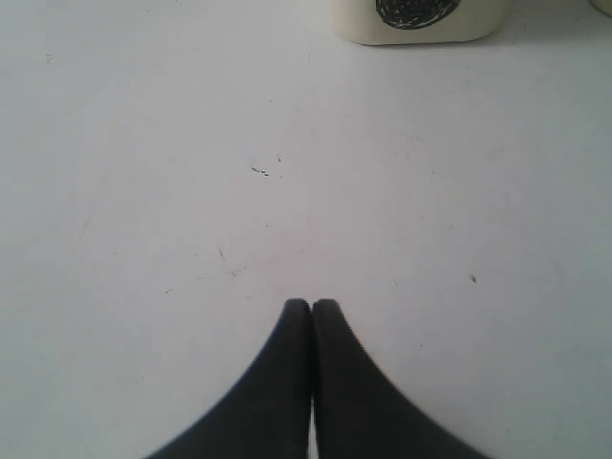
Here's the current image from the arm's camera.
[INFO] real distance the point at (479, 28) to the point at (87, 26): 37.4cm
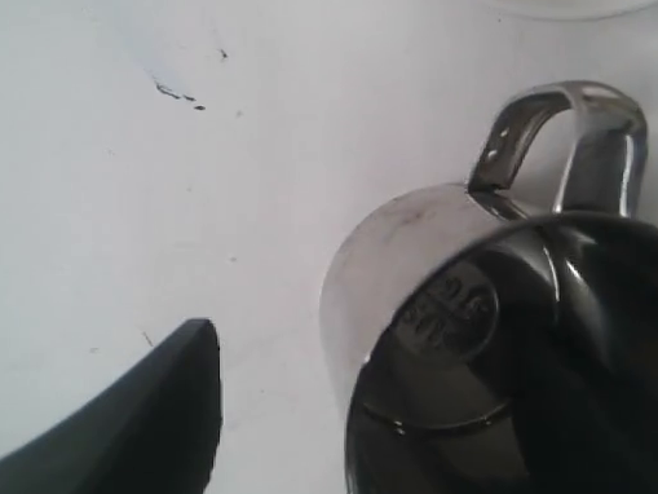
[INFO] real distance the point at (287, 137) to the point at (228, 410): 8.2cm
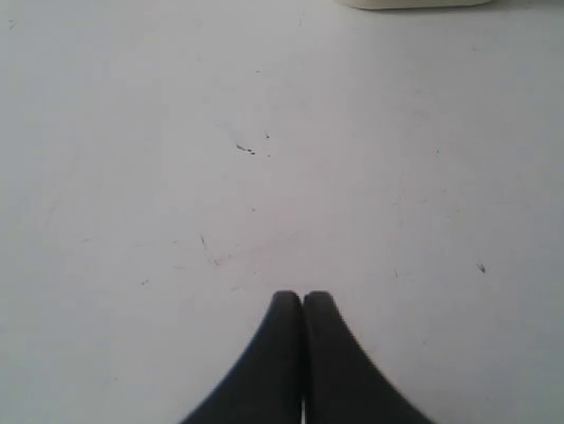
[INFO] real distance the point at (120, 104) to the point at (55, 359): 18.1cm
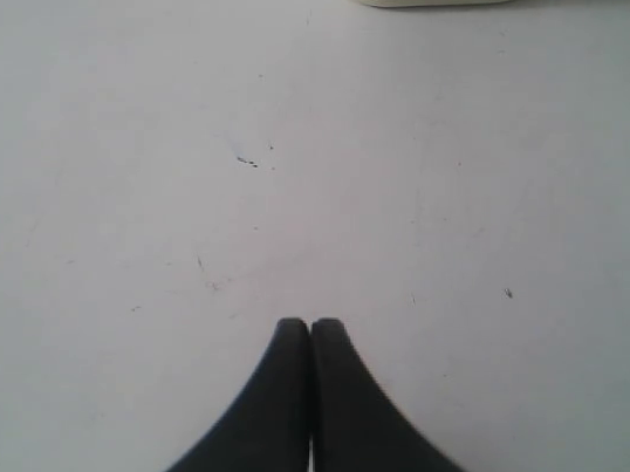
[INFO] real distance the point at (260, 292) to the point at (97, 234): 9.0cm
